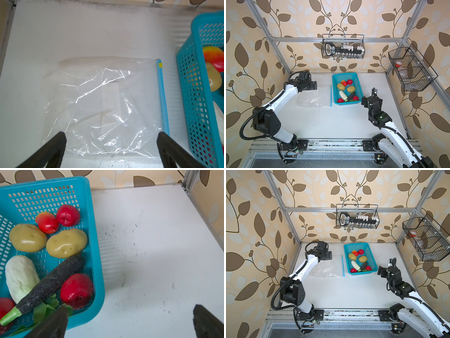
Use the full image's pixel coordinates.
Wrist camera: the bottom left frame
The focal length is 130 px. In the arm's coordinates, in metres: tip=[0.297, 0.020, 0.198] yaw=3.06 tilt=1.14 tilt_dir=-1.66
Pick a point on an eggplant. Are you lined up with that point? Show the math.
Eggplant: pixel (55, 279)
Spot straight below the gripper: (127, 334)
Gap right in the image ≈ -0.141 m
Gap up in the image ≈ 0.078 m
Image right, in the arm's axes = (cos(yaw), sin(yaw)) = (cos(3.06), sin(3.06)) = (-0.997, 0.082)
Image up, in the arm's axes = (-sin(yaw), cos(yaw)) = (-0.082, -0.997)
Move = gap right · image right + gap up · image up = -0.141 · (-0.997, 0.082) + 0.078 · (-0.082, -0.997) = (0.134, -0.089) m
Goal = tip + move = (0.297, 0.020) + (0.134, -0.089) = (0.431, -0.069) m
Length of the move = √(0.134² + (-0.089)²) = 0.161 m
Lined up (within 0.02 m)? 0.161 ≥ 0.02, so no
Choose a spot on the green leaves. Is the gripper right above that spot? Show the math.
Green leaves: pixel (45, 309)
Spot straight below the gripper: (127, 334)
Gap right in the image ≈ -0.143 m
Gap up in the image ≈ 0.030 m
Image right, in the arm's axes = (cos(yaw), sin(yaw)) = (cos(3.06), sin(3.06)) = (-0.997, 0.082)
Image up, in the arm's axes = (-sin(yaw), cos(yaw)) = (-0.082, -0.997)
Move = gap right · image right + gap up · image up = -0.143 · (-0.997, 0.082) + 0.030 · (-0.082, -0.997) = (0.140, -0.042) m
Goal = tip + move = (0.297, 0.020) + (0.140, -0.042) = (0.437, -0.022) m
Length of the move = √(0.140² + (-0.042)²) = 0.146 m
Lined up (within 0.02 m)? 0.146 ≥ 0.02, so no
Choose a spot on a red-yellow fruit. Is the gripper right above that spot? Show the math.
Red-yellow fruit: pixel (46, 222)
Spot straight below the gripper: (127, 334)
Gap right in the image ≈ -0.224 m
Gap up in the image ≈ 0.235 m
Image right, in the arm's axes = (cos(yaw), sin(yaw)) = (cos(3.06), sin(3.06)) = (-0.997, 0.082)
Image up, in the arm's axes = (-sin(yaw), cos(yaw)) = (-0.082, -0.997)
Move = gap right · image right + gap up · image up = -0.224 · (-0.997, 0.082) + 0.235 · (-0.082, -0.997) = (0.204, -0.253) m
Goal = tip + move = (0.297, 0.020) + (0.204, -0.253) = (0.501, -0.233) m
Length of the move = √(0.204² + (-0.253)²) = 0.325 m
Lined up (within 0.02 m)? 0.325 ≥ 0.02, so no
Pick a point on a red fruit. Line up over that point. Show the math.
Red fruit: pixel (68, 215)
Spot straight below the gripper: (127, 334)
Gap right in the image ≈ -0.165 m
Gap up in the image ≈ 0.248 m
Image right, in the arm's axes = (cos(yaw), sin(yaw)) = (cos(3.06), sin(3.06)) = (-0.997, 0.082)
Image up, in the arm's axes = (-sin(yaw), cos(yaw)) = (-0.082, -0.997)
Move = gap right · image right + gap up · image up = -0.165 · (-0.997, 0.082) + 0.248 · (-0.082, -0.997) = (0.144, -0.261) m
Goal = tip + move = (0.297, 0.020) + (0.144, -0.261) = (0.441, -0.241) m
Length of the move = √(0.144² + (-0.261)²) = 0.298 m
Already lined up (within 0.02 m)? 0.298 ≥ 0.02, so no
